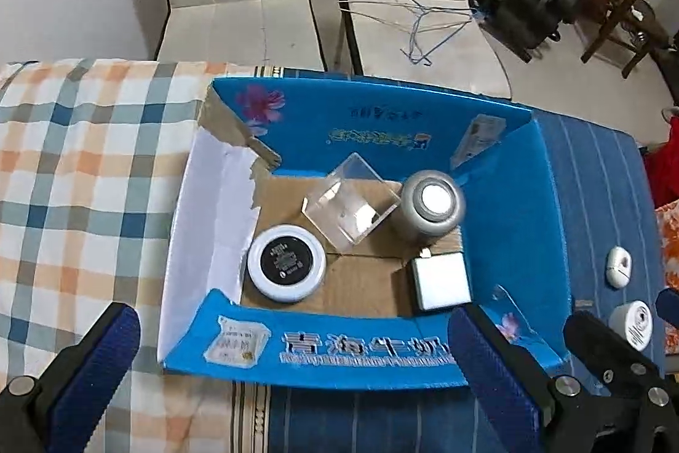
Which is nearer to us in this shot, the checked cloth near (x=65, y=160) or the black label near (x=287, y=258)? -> the black label
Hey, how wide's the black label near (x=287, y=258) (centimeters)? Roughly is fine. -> 5 centimeters
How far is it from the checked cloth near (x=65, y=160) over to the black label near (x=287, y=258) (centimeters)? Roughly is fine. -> 31 centimeters
